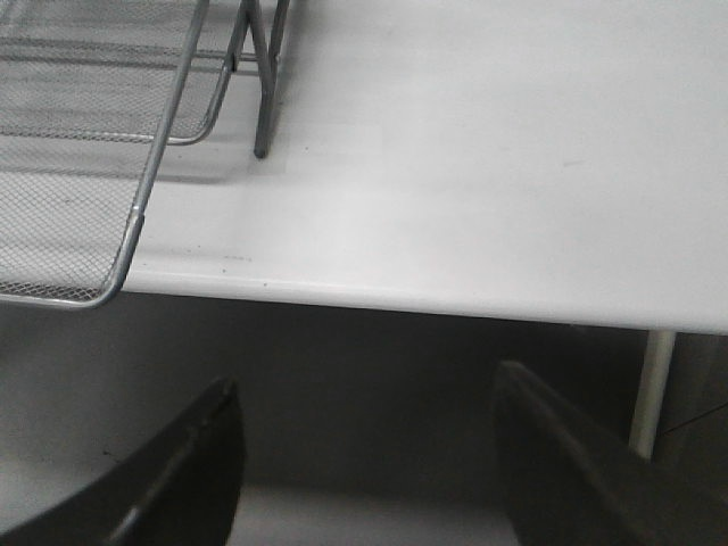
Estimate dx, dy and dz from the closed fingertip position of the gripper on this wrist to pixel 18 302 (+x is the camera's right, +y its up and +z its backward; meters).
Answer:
(-0.180, 0.011, -0.171)

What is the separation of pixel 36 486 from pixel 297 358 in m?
0.478

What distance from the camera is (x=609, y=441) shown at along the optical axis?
0.083 metres

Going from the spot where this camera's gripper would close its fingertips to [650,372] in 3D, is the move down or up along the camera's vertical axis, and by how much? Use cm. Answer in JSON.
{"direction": "down", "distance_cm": 14.0}

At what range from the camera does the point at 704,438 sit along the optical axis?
2.620ft

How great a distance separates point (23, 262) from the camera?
41.0 cm

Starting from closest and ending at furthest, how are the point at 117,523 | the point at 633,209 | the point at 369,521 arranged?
the point at 117,523 → the point at 633,209 → the point at 369,521

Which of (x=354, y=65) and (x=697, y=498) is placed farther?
(x=354, y=65)

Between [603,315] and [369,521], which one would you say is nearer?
[603,315]

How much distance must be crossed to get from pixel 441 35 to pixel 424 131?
4.47 inches

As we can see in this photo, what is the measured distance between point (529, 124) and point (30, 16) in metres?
0.440

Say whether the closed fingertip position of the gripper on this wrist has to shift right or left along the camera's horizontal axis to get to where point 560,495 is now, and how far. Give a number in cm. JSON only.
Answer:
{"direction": "right", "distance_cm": 2.8}

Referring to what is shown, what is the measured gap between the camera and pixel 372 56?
50.2cm

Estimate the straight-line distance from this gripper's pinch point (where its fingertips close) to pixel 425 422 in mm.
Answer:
913

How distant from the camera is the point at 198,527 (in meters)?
0.091

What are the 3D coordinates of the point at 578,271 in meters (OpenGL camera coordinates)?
(0.147, -0.007, -0.392)

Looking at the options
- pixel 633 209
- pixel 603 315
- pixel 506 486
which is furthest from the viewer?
pixel 633 209

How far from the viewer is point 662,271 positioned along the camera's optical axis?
1.277 feet

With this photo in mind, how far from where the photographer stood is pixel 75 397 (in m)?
1.003

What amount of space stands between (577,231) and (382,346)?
26.69 inches

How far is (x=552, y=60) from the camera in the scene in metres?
0.488

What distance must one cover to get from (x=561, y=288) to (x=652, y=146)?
0.492 feet

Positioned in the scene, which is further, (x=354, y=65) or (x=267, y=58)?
(x=354, y=65)

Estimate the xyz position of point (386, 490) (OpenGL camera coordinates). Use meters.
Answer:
(0.030, -0.388, -0.946)

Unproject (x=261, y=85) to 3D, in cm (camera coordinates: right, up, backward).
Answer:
(-8.8, 14.5, -46.1)

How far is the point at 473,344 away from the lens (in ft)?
3.441

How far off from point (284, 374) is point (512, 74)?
28.35 inches
